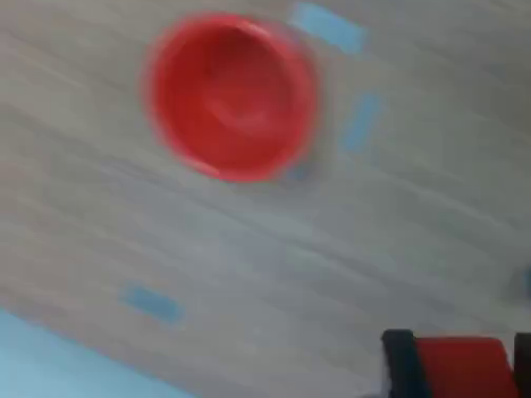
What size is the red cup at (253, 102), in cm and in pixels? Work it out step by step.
Actual span ≈ 9.7 cm
Edge pixels: (149, 77), (314, 117)
Span in pixels = sqrt((314 - 149)^2 + (117 - 77)^2) = 170 px
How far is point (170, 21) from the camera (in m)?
0.43
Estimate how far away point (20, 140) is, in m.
0.47
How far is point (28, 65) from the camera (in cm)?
45.2
